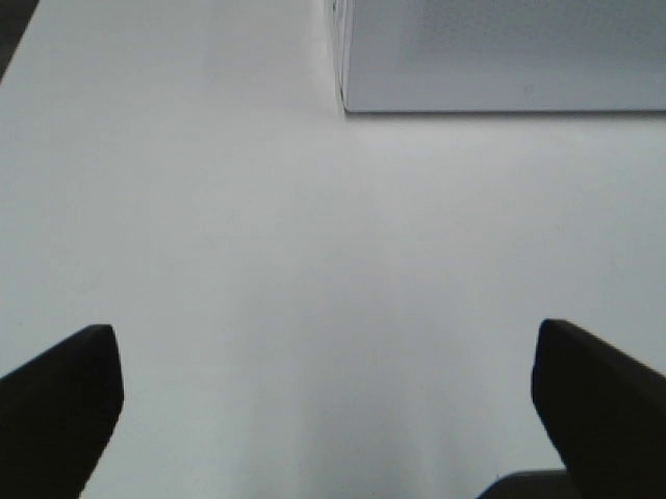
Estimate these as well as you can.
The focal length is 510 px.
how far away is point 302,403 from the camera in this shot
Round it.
Approximately 14 in.
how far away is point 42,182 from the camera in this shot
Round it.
Approximately 18 in.
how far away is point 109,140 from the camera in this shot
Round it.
Approximately 19 in.
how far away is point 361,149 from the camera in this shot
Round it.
Approximately 19 in.
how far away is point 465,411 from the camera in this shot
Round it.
Approximately 14 in.
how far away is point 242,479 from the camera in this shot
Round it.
Approximately 12 in.
